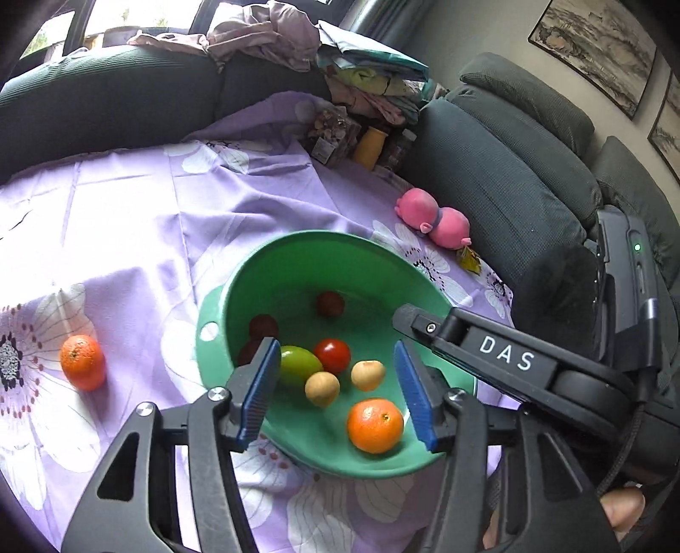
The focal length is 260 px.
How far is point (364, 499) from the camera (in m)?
0.147
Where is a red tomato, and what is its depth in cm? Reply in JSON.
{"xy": [332, 355], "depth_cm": 21.2}
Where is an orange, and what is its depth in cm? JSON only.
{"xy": [375, 426], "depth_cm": 16.7}
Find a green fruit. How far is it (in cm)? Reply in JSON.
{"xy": [300, 369], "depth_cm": 18.8}
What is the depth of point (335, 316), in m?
0.264
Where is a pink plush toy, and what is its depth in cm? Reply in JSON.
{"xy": [434, 219], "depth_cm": 51.6}
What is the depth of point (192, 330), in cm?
17.4
